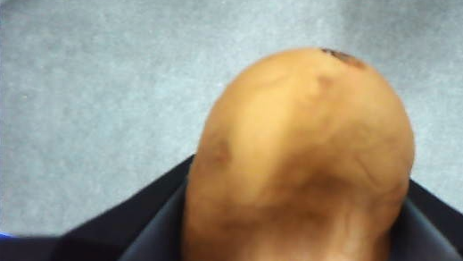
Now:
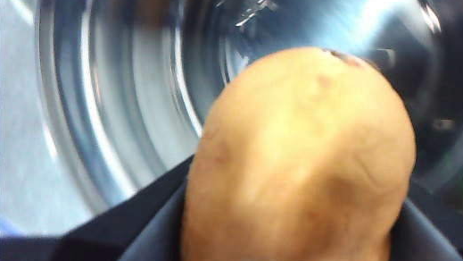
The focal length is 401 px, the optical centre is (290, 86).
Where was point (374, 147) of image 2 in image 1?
moved
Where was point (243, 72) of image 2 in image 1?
moved
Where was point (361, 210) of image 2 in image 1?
moved
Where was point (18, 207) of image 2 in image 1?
out of view
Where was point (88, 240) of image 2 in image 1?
on the gripper
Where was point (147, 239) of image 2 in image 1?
on the gripper
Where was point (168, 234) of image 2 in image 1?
on the gripper
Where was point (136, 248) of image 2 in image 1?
on the gripper
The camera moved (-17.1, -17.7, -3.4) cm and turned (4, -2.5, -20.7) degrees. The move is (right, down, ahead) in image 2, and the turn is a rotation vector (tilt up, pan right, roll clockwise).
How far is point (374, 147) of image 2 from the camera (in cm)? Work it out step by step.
Match in image 1: it moved, so can't triangulate
Depth ≈ 8.4 cm
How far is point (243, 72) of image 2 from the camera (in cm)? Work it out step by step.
Match in image 1: it moved, so can't triangulate
Depth ≈ 9.6 cm
